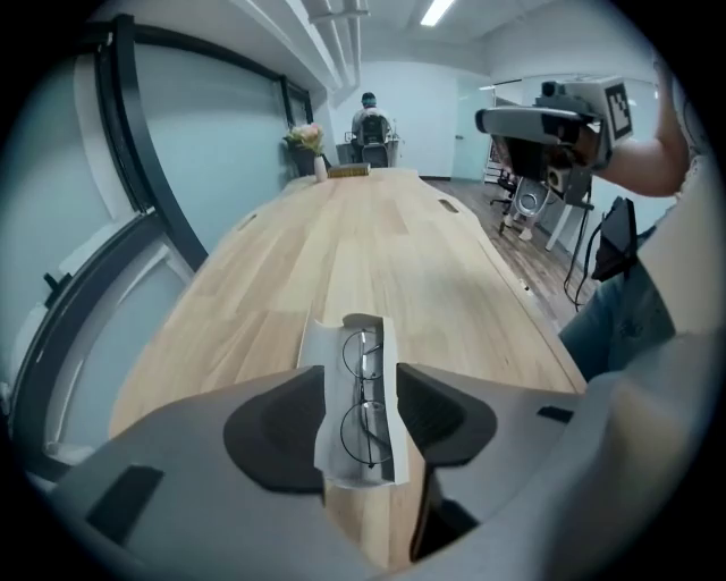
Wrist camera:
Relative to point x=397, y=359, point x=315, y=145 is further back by 509 mm.
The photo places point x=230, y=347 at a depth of 191 mm.
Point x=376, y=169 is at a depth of 917 mm.
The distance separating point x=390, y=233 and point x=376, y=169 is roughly 819 mm.
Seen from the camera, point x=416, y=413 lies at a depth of 71 mm.
